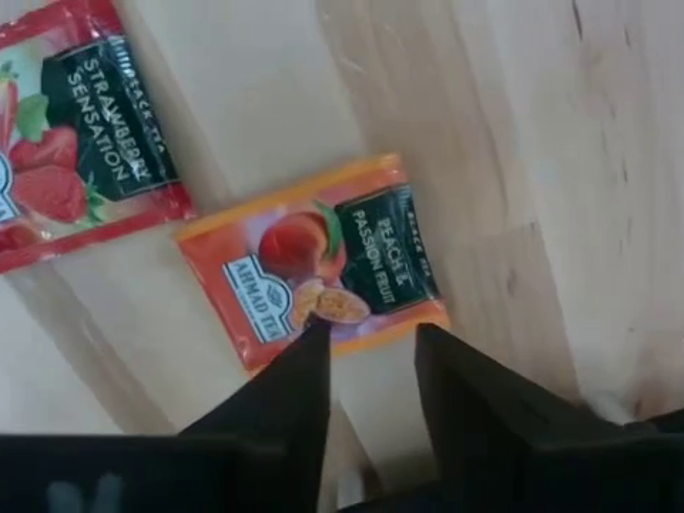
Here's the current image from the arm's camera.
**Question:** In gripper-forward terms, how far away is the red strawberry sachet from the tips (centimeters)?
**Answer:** ~4.4 cm.

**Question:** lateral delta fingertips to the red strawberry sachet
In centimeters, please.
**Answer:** Left by 10.1 cm.

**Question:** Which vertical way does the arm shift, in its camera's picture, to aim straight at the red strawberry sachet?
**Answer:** Up.

